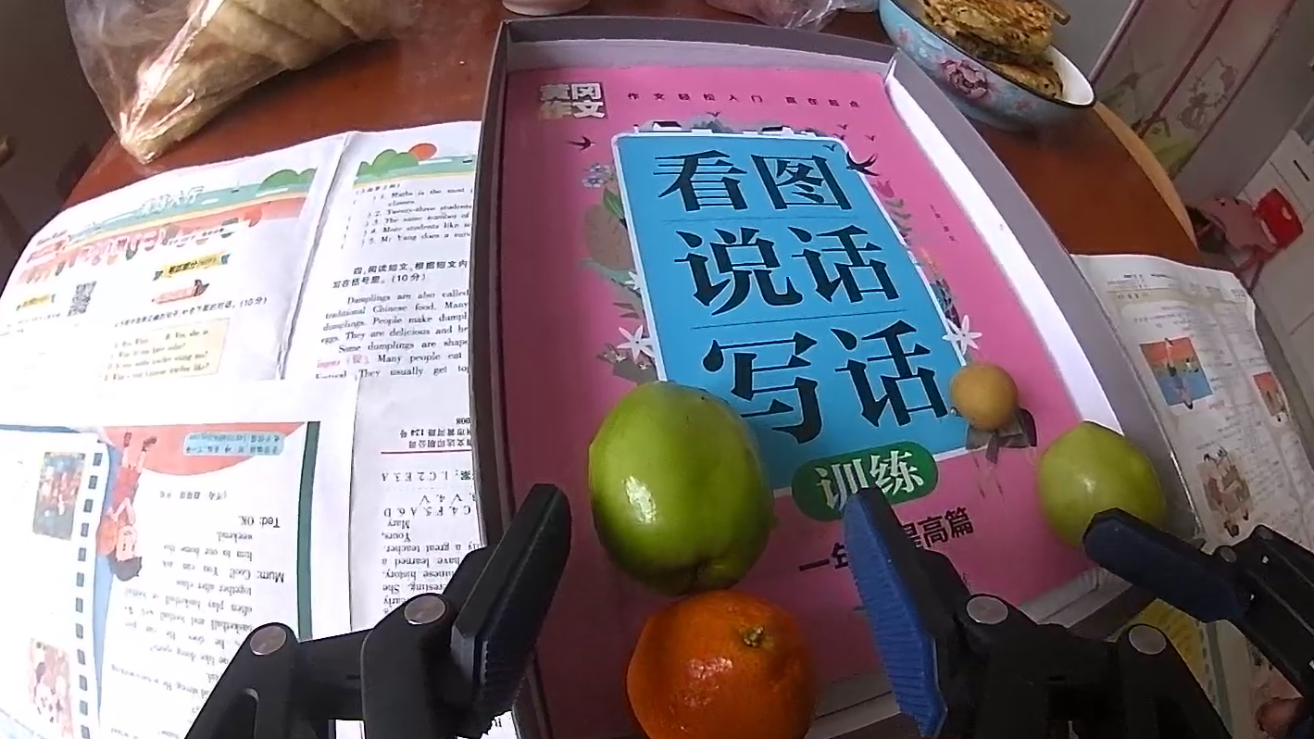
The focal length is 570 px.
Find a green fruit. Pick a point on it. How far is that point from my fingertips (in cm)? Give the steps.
Where the fingertips would meet: pixel (711, 498), depth: about 13.1 cm
Green fruit: pixel (679, 484), depth: about 11.7 cm
Forward = object depth - fingertip depth = 11.7 - 13.1 = -1.4 cm
Right of the fingertips: about -0.7 cm
Down from the fingertips: about -0.6 cm
Distance = sqrt(forward^2 + right^2 + down^2) = sqrt((-1.4)^2 + (-0.7)^2 + (-0.6)^2) = 1.7 cm
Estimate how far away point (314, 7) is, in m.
0.221
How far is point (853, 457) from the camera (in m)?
0.173
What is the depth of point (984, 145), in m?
0.249
